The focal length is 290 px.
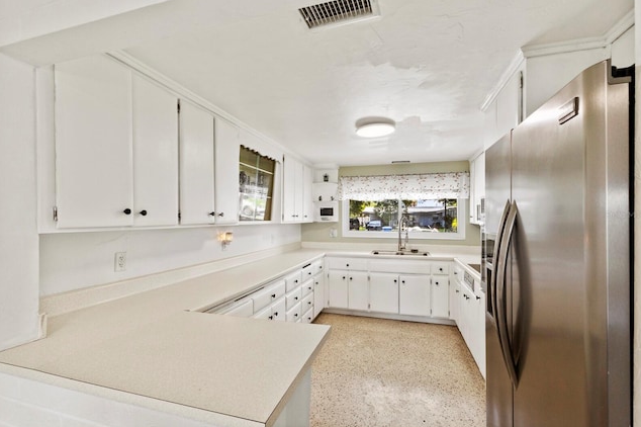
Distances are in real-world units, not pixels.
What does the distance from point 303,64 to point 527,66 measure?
1.16 m

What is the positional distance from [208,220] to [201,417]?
5.13ft

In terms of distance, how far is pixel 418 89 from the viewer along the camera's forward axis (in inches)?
75.0

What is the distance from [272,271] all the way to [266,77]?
1645mm

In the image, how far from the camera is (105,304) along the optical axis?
159 centimetres

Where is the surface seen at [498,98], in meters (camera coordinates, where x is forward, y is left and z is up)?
(1.84, -1.15, 0.74)

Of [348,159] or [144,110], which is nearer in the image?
[144,110]

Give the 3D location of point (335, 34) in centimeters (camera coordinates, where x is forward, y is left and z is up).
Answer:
(134, -7, 84)

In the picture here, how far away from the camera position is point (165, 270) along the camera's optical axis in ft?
6.79

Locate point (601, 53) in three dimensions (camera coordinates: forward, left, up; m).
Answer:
(1.37, -1.34, 0.77)

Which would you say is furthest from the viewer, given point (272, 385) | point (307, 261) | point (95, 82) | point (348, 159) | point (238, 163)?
point (348, 159)

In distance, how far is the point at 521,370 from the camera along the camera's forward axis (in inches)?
38.8

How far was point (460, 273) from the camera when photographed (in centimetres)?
317

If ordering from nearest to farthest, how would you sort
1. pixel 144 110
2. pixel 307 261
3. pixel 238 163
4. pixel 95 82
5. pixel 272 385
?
pixel 272 385 < pixel 95 82 < pixel 144 110 < pixel 238 163 < pixel 307 261

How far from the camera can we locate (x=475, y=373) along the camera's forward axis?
2.45 metres

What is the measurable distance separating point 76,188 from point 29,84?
0.41 metres

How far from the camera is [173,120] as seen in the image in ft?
5.88

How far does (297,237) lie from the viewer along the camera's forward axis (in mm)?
4631

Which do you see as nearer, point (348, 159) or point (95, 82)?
point (95, 82)

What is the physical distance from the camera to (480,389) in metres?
2.23

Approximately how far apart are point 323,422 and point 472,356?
169 centimetres

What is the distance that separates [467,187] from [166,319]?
4.02 m

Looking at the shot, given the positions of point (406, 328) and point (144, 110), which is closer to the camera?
point (144, 110)
